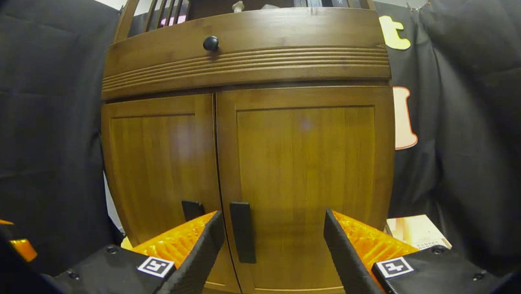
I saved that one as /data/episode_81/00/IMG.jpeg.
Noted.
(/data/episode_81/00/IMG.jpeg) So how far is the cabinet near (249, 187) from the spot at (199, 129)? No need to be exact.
around 131 mm
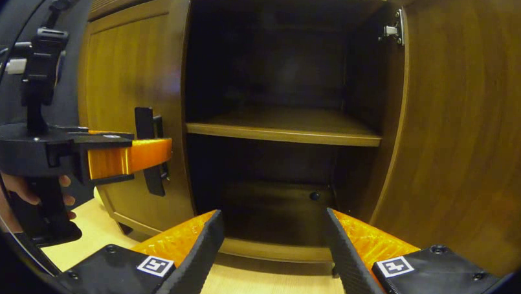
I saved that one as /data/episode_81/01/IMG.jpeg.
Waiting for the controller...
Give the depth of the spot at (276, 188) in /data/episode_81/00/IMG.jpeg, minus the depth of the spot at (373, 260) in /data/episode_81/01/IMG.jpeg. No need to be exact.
243 mm
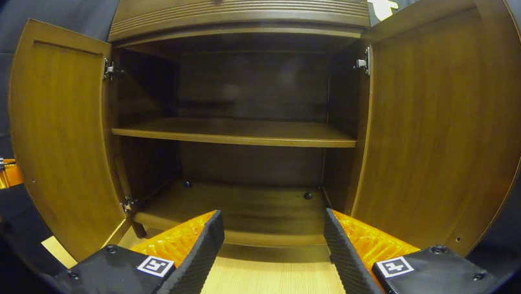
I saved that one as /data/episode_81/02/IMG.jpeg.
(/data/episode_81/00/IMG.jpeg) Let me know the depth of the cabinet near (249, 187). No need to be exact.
around 329 mm
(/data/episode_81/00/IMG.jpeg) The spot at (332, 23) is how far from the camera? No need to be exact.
around 263 mm
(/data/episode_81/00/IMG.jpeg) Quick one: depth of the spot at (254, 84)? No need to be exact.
around 306 mm
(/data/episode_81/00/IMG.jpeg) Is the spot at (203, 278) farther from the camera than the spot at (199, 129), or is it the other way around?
the spot at (199, 129)
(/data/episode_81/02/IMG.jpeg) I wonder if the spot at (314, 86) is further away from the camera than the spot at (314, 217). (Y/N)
Y
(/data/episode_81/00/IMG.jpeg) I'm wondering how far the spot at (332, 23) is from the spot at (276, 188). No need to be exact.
around 316 mm
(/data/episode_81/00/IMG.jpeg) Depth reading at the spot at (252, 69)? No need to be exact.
around 299 mm
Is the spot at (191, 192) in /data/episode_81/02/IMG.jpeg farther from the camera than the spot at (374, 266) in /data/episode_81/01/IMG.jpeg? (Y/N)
Y
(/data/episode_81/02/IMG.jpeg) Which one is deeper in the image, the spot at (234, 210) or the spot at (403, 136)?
the spot at (234, 210)
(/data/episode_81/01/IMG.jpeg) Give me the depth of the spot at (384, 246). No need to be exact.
around 87 mm
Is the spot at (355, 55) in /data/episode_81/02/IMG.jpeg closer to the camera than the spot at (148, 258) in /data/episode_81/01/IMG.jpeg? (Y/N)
N
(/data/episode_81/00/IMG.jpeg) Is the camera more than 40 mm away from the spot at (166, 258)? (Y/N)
Y
